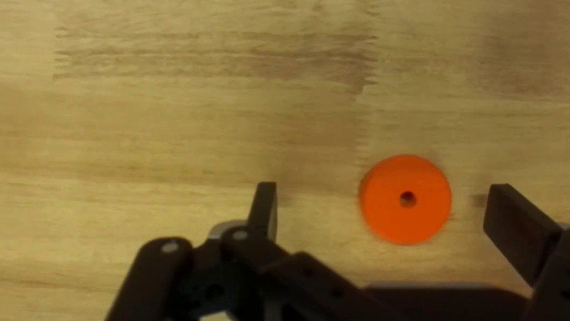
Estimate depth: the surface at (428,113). 16.5 cm.
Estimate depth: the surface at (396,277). 17.1 cm.
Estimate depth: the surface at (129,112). 17.1 cm.
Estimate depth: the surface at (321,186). 16.9 cm.
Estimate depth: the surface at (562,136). 16.3 cm.
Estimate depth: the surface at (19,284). 17.9 cm.
